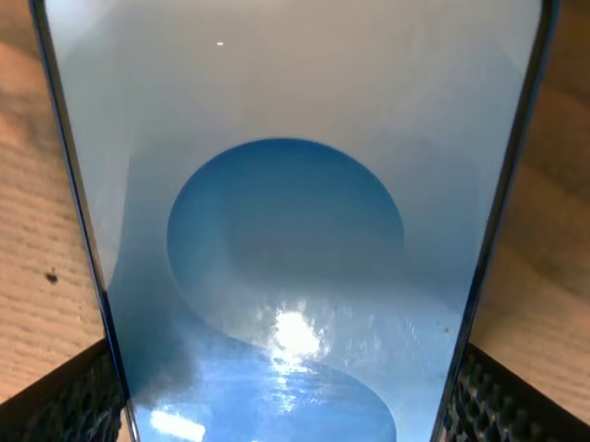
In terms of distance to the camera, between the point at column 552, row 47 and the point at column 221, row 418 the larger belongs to the point at column 221, row 418.
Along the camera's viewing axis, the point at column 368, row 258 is 8 cm out.
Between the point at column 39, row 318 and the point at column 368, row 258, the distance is 8 cm.
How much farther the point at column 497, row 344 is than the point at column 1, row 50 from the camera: 3 cm.
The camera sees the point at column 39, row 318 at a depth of 9 cm.
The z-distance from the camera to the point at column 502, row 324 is 9 cm.
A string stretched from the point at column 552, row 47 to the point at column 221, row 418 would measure 10 cm.
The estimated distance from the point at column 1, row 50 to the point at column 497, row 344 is 12 cm.
